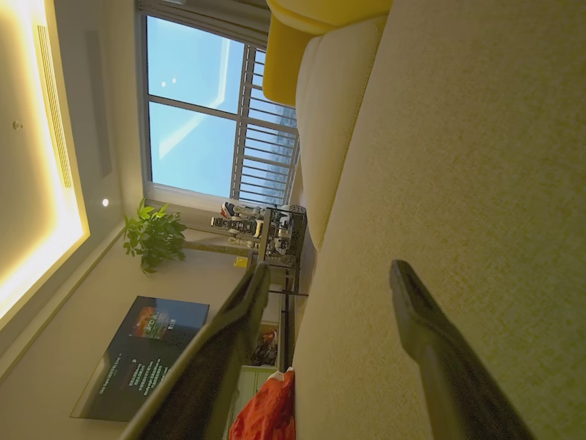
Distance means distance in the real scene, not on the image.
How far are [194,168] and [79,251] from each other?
1751 mm

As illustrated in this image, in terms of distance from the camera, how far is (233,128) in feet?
13.866

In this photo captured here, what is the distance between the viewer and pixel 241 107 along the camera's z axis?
13.327 feet

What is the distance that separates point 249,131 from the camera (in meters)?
4.213

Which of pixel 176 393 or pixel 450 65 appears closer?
pixel 176 393

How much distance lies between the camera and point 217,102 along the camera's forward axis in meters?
4.063

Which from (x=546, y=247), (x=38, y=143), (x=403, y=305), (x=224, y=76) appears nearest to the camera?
(x=403, y=305)

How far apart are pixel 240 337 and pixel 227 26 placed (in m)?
4.007

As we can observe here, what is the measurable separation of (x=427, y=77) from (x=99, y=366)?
3.183m

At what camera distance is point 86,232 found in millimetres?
3526

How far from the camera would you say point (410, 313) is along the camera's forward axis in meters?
0.078

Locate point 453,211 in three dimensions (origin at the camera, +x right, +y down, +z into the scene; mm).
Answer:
(94, -5, 169)

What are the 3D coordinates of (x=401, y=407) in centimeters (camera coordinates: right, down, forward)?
(7.5, 13.0, 19.2)

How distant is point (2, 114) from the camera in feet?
8.210

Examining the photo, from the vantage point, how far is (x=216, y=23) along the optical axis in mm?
3423

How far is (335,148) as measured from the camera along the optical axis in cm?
69.1

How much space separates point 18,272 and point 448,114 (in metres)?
3.818

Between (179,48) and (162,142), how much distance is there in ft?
3.891

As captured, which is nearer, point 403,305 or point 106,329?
point 403,305

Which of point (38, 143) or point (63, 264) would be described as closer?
point (38, 143)

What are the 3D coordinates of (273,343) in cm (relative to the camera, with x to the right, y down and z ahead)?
(-18.0, 114.9, 276.2)

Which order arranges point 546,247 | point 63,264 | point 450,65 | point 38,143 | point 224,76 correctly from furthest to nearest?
point 224,76 > point 63,264 > point 38,143 > point 450,65 > point 546,247

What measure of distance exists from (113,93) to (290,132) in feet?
6.746
